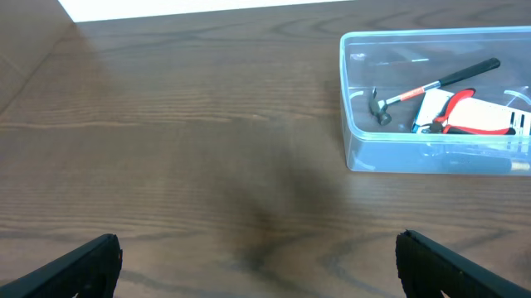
Along where the gripper points, the separation between its tips and the hammer at pixel 378,106 is 0.328 m.
Ignoring sideways offset, the container at pixel 393,61 is ahead of the fingertips along the approach axis by 0.352 m.
The lateral offset of the hammer at pixel 378,106 from the gripper fingertips is 0.170 m to the right.
To bring the tool in line with the container at pixel 393,61, nudge it right.
On the wrist cam picture, the container at pixel 393,61 is away from where the fingers aim, vertically, by 0.014 m up.
